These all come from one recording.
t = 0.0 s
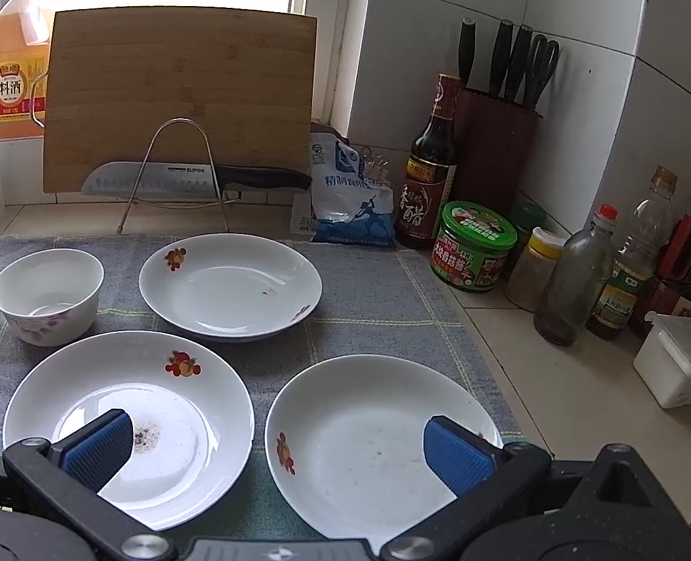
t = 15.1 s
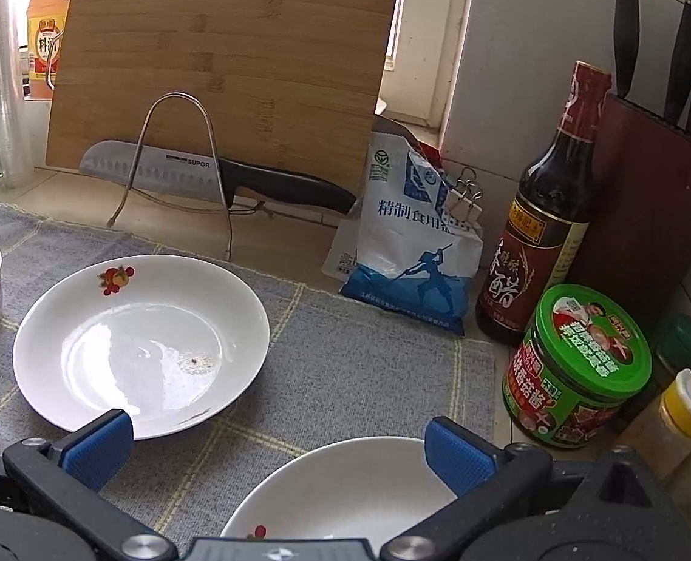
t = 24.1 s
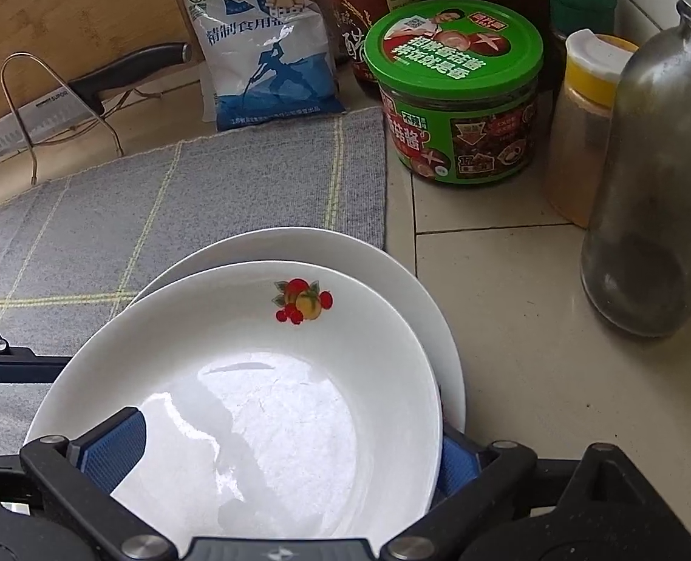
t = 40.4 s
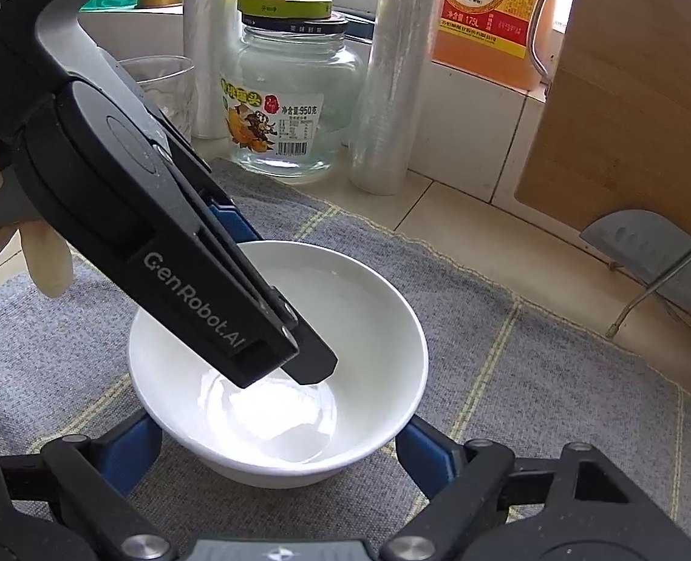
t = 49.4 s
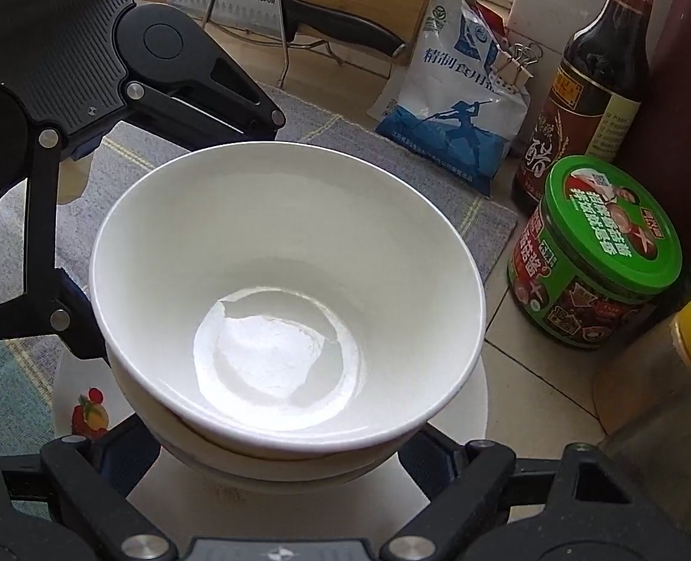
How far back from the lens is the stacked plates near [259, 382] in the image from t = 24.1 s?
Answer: Approximately 16.8 cm.
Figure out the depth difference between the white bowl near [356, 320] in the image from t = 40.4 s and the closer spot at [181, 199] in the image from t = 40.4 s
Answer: 8.7 cm more distance.
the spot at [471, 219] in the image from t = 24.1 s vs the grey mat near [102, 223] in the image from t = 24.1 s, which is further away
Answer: Farther: the grey mat near [102, 223] in the image from t = 24.1 s
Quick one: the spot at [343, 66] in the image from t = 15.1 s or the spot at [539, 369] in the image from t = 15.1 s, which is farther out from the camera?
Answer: The spot at [343, 66] in the image from t = 15.1 s is the more distant one.
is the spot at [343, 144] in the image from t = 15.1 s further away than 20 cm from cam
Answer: Yep.
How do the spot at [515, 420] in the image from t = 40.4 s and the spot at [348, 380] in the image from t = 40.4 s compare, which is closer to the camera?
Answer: Looks like the spot at [348, 380] in the image from t = 40.4 s.
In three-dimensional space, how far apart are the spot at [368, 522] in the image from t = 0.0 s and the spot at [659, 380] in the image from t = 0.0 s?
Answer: It's about 41.4 cm.
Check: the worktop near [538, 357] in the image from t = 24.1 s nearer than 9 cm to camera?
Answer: Nope.
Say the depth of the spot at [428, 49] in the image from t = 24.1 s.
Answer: Roughly 22.2 cm from the viewpoint.
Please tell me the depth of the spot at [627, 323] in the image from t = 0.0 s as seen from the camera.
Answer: Looks like 58.6 cm.
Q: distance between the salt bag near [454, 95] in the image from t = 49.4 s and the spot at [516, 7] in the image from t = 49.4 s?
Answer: My estimate is 13.0 cm.
